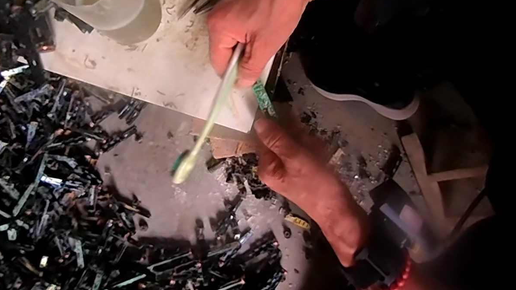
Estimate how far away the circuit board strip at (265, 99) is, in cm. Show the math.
Endpoints: (257, 80), (273, 117)
True size ≈ 4.2 cm
Size in the image = √((273 - 257)² + (117 - 80)²) = 40 px
Focal length ≈ 310 px
Depth = focal length × true size / size in the image = 310 × 4.2 / 40 = 32.5 cm
